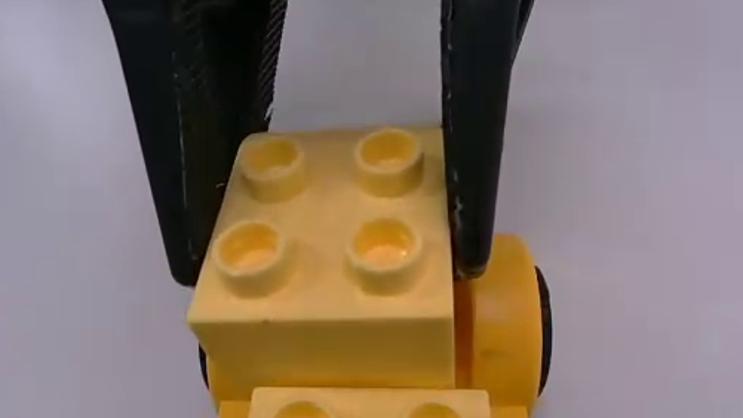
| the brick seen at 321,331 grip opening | 3.2 cm. |
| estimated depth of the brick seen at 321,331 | 7.2 cm. |
